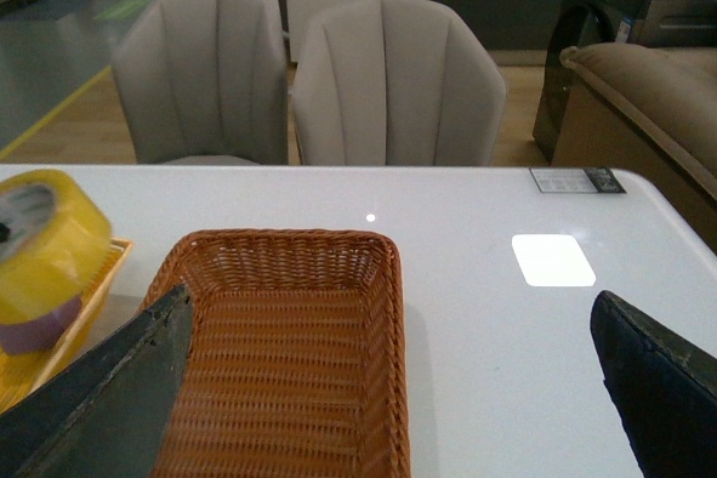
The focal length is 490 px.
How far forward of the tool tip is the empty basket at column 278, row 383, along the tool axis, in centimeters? Roughly 22.8 centimeters ahead of the tips.
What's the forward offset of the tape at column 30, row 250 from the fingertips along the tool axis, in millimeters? Approximately 194 millimeters.
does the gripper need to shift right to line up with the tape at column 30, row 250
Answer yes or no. no
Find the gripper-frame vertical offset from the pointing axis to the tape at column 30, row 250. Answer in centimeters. The up/down offset of the tape at column 30, row 250 from the tool axis, in the gripper frame, is 13.2 centimeters down.
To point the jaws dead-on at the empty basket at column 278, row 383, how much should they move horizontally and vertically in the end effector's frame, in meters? Go 0.078 meters to the left and 0.312 meters down.
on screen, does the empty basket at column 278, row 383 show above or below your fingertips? The empty basket at column 278, row 383 appears below the fingertips in the frame.
